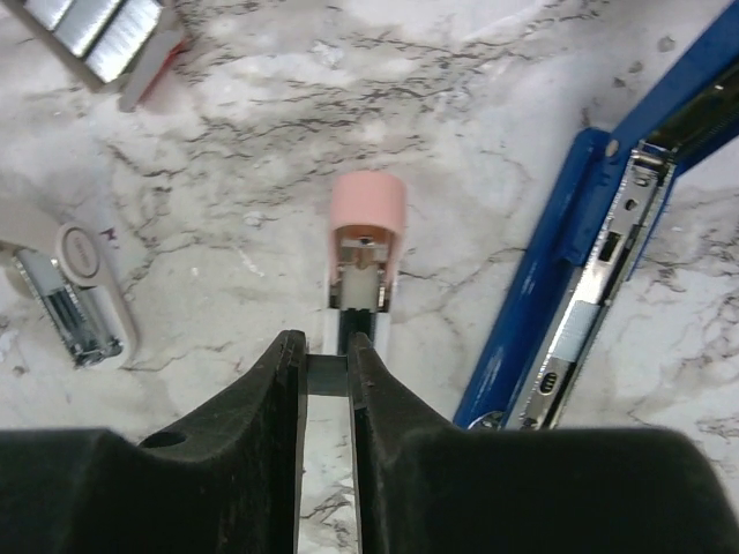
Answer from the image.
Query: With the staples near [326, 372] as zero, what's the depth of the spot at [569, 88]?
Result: 3.2 centimeters.
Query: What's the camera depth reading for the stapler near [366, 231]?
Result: 13.6 centimeters.
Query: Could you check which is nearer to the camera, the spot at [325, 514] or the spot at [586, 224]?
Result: The spot at [586, 224].
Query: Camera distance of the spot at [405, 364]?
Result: 22.2 centimeters.
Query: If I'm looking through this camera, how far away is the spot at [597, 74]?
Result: 18.6 centimeters.
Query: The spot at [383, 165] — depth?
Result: 19.5 centimeters.
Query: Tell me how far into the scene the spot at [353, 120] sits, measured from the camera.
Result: 19.0 centimeters.
